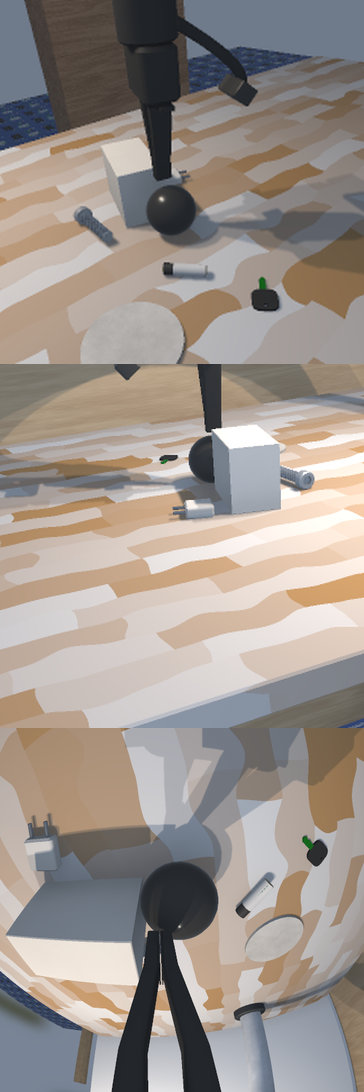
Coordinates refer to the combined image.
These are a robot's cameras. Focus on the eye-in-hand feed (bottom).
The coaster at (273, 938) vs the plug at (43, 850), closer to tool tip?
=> The plug.
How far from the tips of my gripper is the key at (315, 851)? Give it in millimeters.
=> Approx. 192 millimetres.
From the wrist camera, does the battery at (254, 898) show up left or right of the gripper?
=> Right.
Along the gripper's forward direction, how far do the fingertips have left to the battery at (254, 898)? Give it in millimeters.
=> Approx. 61 millimetres.
